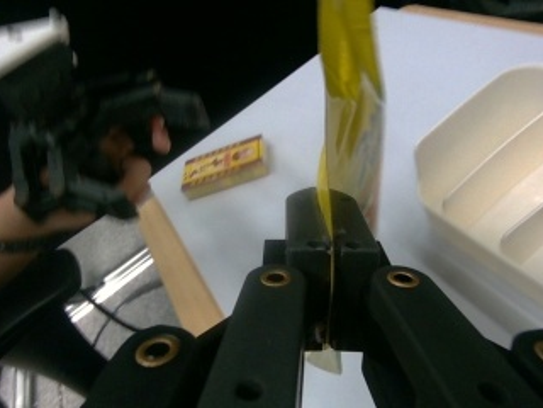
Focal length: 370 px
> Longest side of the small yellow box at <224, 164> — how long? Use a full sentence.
Based on the photo, the length of the small yellow box at <224, 164> is estimated at 0.122 meters.
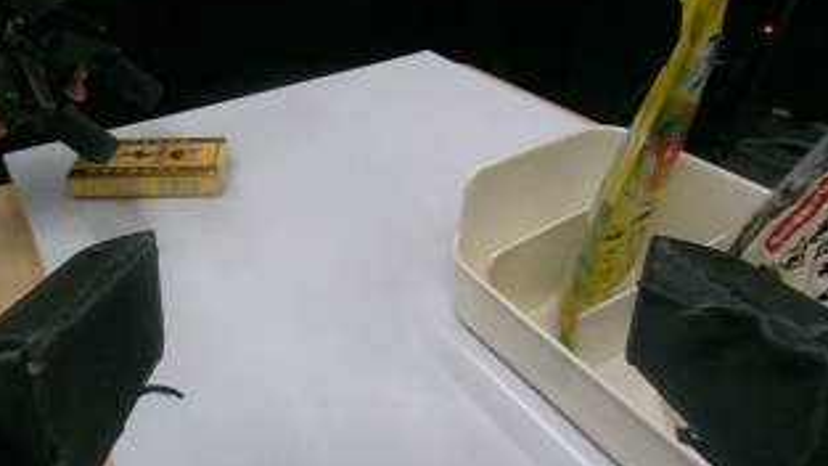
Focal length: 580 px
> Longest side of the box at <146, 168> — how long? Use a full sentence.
Based on the photo, the length of the box at <146, 168> is estimated at 0.122 meters.
